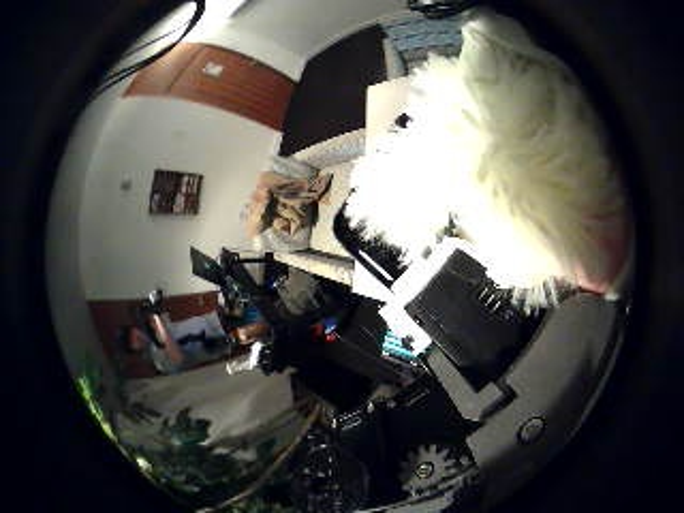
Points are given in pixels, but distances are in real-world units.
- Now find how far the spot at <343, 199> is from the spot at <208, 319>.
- 1294 millimeters.
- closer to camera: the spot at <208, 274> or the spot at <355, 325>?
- The spot at <208, 274>.
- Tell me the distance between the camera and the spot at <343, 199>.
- 961 millimeters.
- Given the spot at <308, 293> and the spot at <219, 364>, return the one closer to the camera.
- The spot at <308, 293>.
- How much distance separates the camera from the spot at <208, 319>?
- 924 millimeters.
